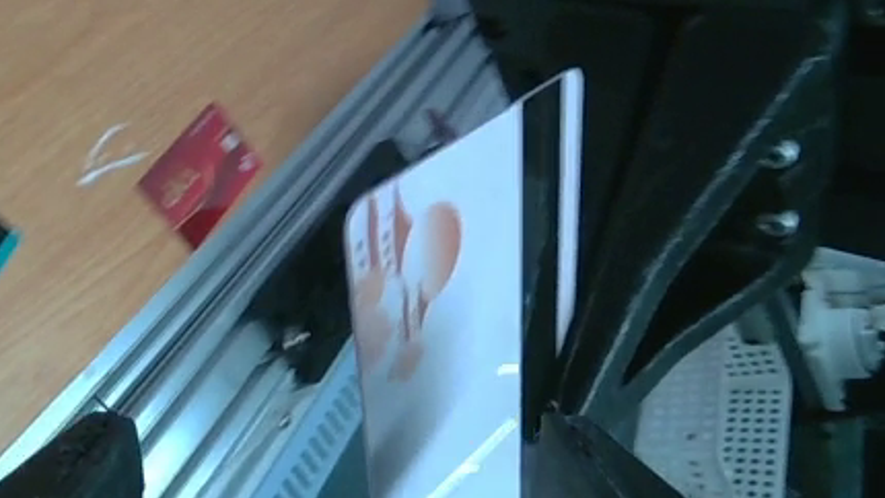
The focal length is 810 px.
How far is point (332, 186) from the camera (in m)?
0.574
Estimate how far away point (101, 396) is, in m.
0.413
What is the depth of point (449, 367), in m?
0.103
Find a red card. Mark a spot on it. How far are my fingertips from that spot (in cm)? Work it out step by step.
Where the fingertips would meet: at (336, 456), depth: about 9.5 cm
Red card: at (206, 167), depth: about 49.5 cm
Forward = object depth - fingertip depth = 49.5 - 9.5 = 40.0 cm
Right of the fingertips: about -7.7 cm
Down from the fingertips: about -3.6 cm
Straight-line distance = sqrt(forward^2 + right^2 + down^2) = sqrt(40.0^2 + (-7.7)^2 + (-3.6)^2) = 40.9 cm
